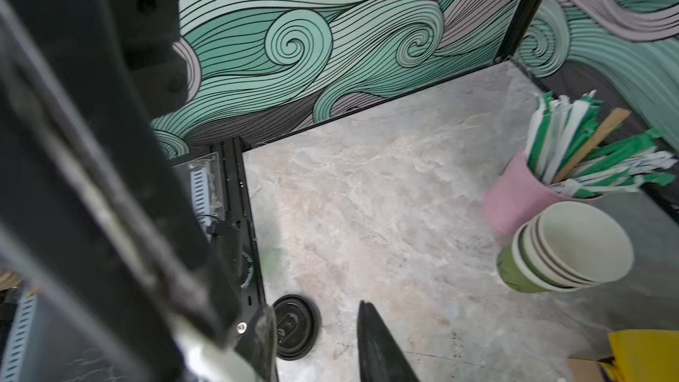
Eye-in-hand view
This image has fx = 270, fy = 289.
The forward offset of the black lid from the gripper's fingertips along the gripper's axis is 0.25 meters.
To bring the tool in line with the black lid, nudge it left.
